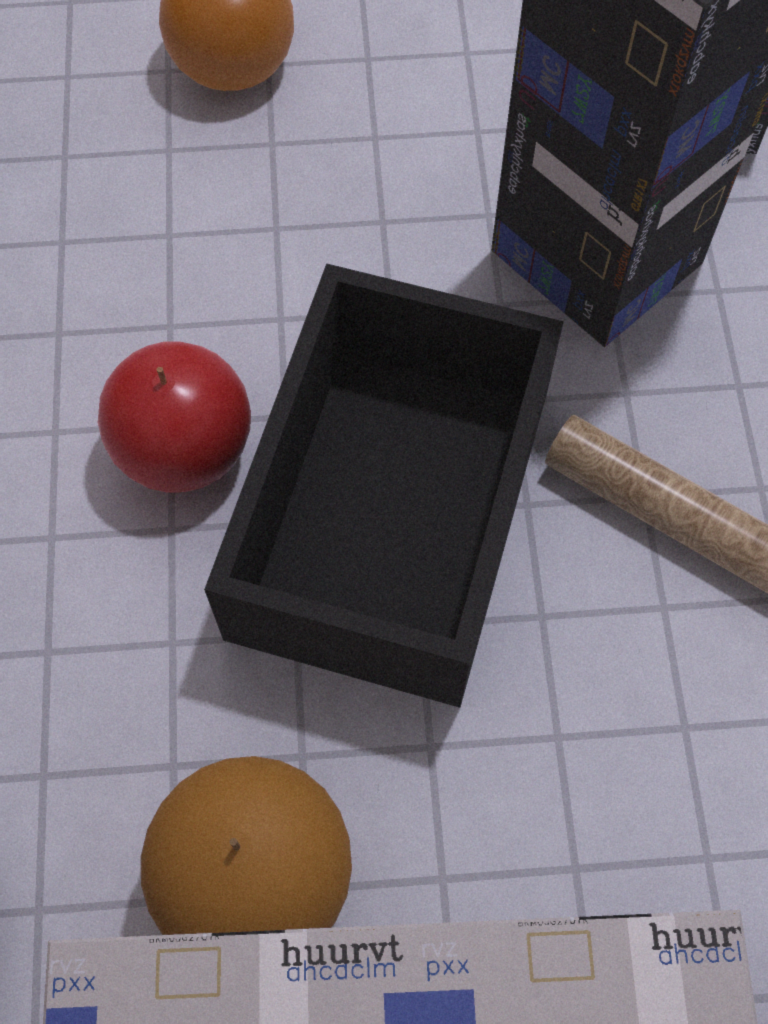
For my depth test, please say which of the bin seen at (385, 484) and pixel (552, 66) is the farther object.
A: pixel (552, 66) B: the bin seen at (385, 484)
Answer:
B
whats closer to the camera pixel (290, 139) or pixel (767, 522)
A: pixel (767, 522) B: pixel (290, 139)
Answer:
A
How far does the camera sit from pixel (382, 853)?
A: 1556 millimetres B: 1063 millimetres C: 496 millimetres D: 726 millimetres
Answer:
C
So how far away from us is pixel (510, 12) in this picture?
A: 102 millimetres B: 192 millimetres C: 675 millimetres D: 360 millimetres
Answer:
C
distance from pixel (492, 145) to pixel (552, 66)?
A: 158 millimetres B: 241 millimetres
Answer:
A
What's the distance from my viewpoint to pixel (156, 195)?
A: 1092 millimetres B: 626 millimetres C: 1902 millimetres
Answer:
B
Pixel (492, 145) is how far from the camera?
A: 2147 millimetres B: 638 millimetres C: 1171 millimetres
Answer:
B
